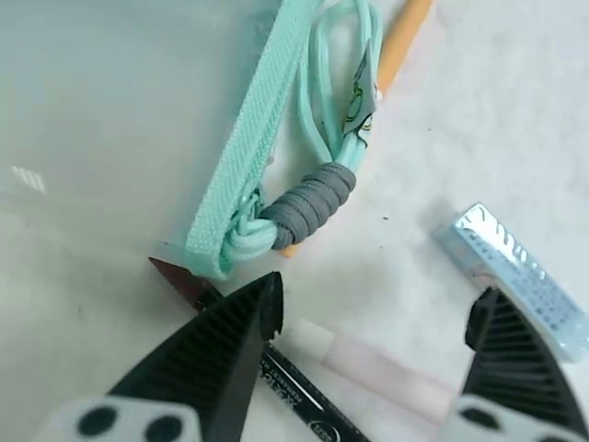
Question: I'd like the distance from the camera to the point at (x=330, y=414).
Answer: It's roughly 13.6 centimetres from the lens.

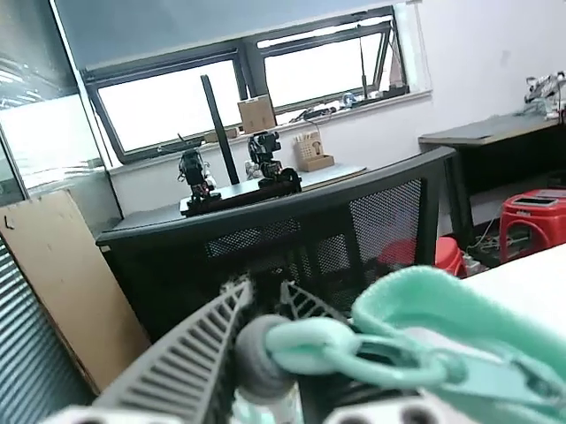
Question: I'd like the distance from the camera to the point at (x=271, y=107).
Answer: It's roughly 219.8 centimetres from the lens.

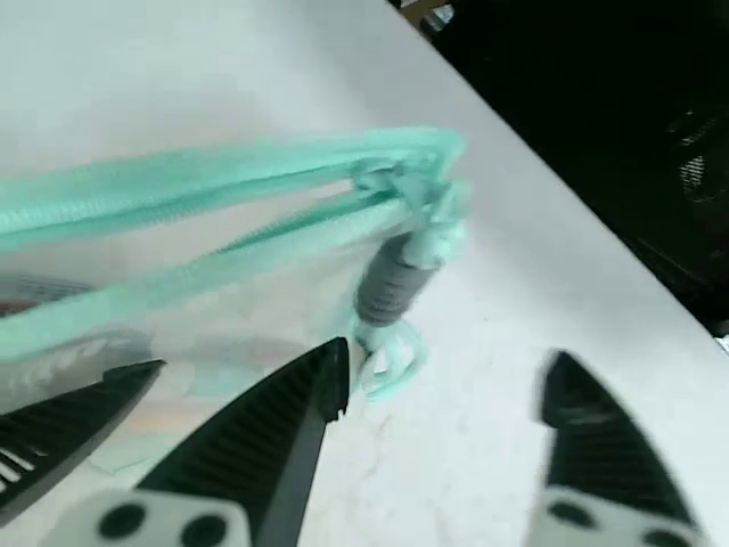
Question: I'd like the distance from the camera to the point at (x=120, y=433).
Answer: It's roughly 25.3 centimetres from the lens.

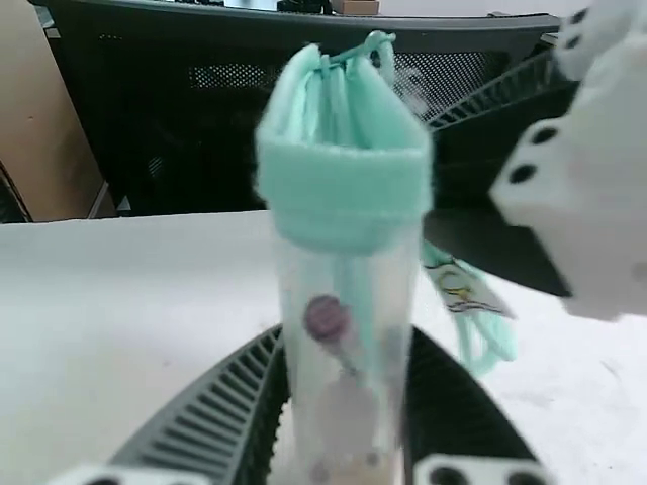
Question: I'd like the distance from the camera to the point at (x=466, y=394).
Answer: It's roughly 10.1 centimetres from the lens.

